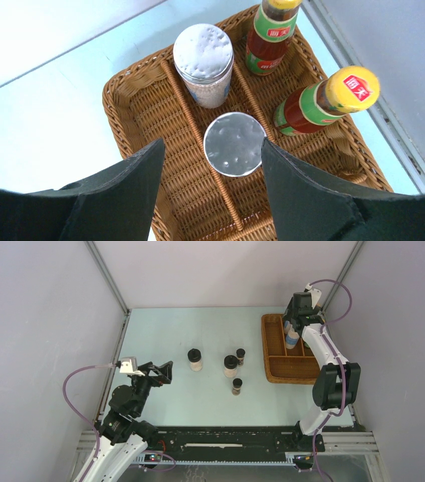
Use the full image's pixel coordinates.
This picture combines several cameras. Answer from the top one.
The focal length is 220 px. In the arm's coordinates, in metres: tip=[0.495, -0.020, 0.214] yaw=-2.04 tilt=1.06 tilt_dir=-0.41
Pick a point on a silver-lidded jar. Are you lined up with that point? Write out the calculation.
Silver-lidded jar: at (233, 143)
Where the gripper would land if lowered vertically: (216, 147)
Gap right in the picture ≈ 0.015 m
Gap up in the picture ≈ 0.003 m
Picture right, in the arm's axes = (cos(yaw), sin(yaw)) = (cos(-2.04), sin(-2.04)) = (-0.452, -0.892)
Picture up, in the arm's axes = (-sin(yaw), cos(yaw)) = (0.892, -0.452)
Move = gap right × picture right + gap up × picture up = 0.015 × (-0.452, -0.892) + 0.003 × (0.892, -0.452) = (-0.004, -0.015) m
Target = tip + move = (0.495, -0.020) + (-0.004, -0.015) = (0.491, -0.035) m
Length of the move = √((-0.004)² + (-0.015)²) = 0.016 m
Lined up (within 0.02 m)? 0.016 < 0.02, so yes
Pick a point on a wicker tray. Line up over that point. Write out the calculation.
Wicker tray: at (125, 96)
Where the gripper would land if lowered vertically: (216, 147)
Gap right in the picture ≈ -0.155 m
Gap up in the picture ≈ 0.084 m
Picture right, in the arm's axes = (cos(yaw), sin(yaw)) = (cos(-2.04), sin(-2.04)) = (-0.452, -0.892)
Picture up, in the arm's axes = (-sin(yaw), cos(yaw)) = (0.892, -0.452)
Move = gap right × picture right + gap up × picture up = -0.155 × (-0.452, -0.892) + 0.084 × (0.892, -0.452) = (0.145, 0.100) m
Target = tip + move = (0.495, -0.020) + (0.145, 0.100) = (0.640, 0.080) m
Length of the move = √(0.145² + 0.100²) = 0.176 m
Lined up before the move (within 0.02 m)? 0.176 ≥ 0.02, so no
